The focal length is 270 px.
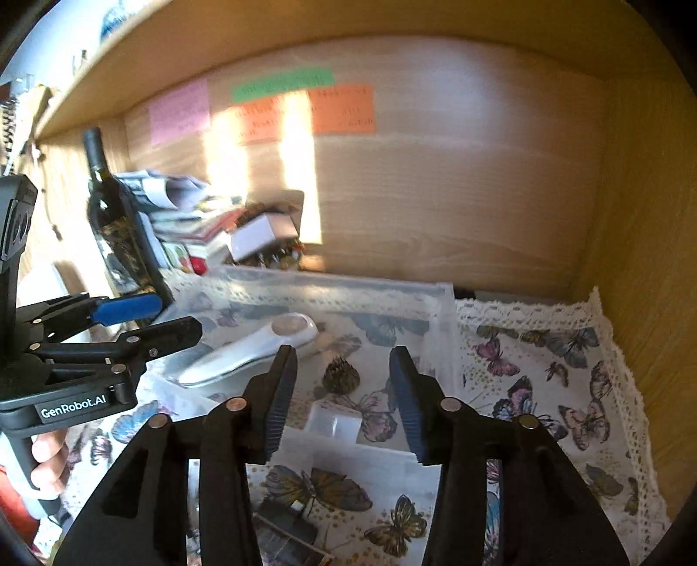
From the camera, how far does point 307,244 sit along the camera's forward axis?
1.271 ft

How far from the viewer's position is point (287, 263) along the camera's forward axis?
1.089 ft

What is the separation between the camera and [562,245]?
0.913 ft

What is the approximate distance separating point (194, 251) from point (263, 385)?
0.283 m

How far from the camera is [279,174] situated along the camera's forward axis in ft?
1.101

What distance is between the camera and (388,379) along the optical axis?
9.24 inches

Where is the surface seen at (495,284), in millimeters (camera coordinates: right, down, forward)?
(221, -6, 344)

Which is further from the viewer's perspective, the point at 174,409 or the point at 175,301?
the point at 175,301

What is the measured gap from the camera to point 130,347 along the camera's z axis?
0.095 meters

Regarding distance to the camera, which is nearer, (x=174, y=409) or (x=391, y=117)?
(x=174, y=409)

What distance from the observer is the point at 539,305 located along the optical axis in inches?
10.66

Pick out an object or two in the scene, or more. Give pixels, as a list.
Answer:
- butterfly cloth (566, 392)
- clear plastic bin (449, 305)
- white charger block (333, 422)

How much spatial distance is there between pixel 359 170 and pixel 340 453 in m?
0.303

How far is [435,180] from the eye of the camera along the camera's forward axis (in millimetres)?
294

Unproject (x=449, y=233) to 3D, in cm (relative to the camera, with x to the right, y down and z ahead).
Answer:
(13.9, -7.3, 32.5)

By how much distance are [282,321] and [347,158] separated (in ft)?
0.686

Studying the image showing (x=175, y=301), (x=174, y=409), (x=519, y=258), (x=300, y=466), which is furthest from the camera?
(x=175, y=301)

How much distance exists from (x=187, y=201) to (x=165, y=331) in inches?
10.65
